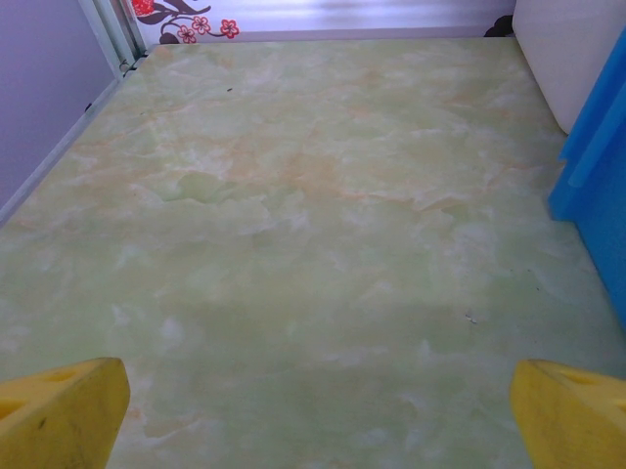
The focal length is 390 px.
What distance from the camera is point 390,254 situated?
0.199 meters

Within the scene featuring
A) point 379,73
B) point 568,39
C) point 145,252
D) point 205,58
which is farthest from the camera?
point 205,58

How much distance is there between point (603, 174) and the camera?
17.2cm

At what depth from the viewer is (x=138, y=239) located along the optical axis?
218 millimetres

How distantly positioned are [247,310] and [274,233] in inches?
1.92

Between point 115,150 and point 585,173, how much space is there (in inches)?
11.30

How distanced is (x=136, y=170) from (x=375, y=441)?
8.67 inches

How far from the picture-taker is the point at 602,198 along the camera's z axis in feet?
0.578

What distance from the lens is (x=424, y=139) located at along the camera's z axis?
25.9cm

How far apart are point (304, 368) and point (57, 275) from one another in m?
0.146

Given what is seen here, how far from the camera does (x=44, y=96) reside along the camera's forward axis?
343 millimetres

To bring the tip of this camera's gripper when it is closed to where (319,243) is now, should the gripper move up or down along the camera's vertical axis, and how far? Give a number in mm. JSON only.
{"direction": "up", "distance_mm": 25}

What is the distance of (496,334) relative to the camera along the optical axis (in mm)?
167

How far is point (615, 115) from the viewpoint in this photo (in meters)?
0.149

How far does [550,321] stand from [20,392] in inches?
7.39

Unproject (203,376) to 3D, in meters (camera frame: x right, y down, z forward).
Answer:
(-0.047, 0.061, 0.164)

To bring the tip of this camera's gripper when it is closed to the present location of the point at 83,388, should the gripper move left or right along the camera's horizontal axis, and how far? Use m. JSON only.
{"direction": "left", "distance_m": 0.048}

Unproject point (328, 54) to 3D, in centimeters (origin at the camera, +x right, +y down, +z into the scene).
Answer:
(1.4, -16.5, 35.1)

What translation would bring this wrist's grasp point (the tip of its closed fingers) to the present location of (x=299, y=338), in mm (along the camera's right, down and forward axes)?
(-7, 17, 77)

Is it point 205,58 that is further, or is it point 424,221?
point 205,58

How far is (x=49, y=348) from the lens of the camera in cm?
17.8

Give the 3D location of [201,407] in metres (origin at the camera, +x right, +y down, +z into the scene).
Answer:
(-0.045, 0.071, 0.156)

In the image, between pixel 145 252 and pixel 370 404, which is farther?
pixel 145 252

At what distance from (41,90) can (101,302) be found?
258 mm

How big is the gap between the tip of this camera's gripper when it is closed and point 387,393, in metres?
0.074

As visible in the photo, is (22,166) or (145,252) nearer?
(145,252)

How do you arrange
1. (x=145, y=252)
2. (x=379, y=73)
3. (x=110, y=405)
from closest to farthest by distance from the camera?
(x=110, y=405) → (x=145, y=252) → (x=379, y=73)
